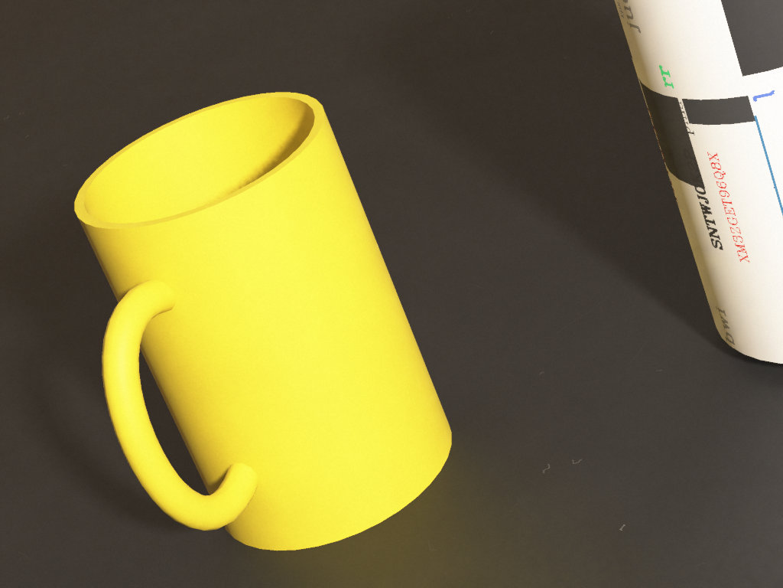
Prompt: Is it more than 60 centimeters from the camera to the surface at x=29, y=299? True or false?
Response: True.

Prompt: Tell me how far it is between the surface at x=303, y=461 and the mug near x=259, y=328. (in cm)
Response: 4.5 centimeters.

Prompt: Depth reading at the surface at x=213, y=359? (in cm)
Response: 55.2 centimeters.

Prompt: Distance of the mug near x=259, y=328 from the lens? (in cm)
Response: 54.6 centimeters.

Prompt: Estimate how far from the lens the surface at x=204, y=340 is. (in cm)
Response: 54.9 centimeters.

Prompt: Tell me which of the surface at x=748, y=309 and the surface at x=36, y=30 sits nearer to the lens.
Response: The surface at x=748, y=309.

